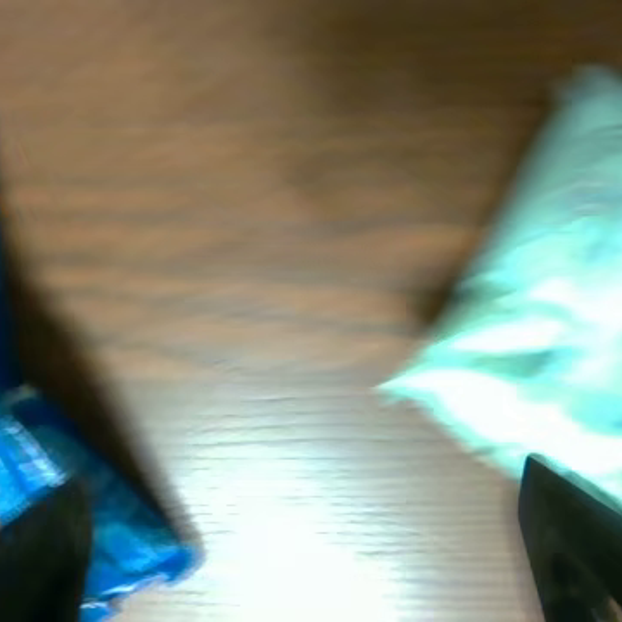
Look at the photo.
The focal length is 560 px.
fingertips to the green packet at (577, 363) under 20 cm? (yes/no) yes
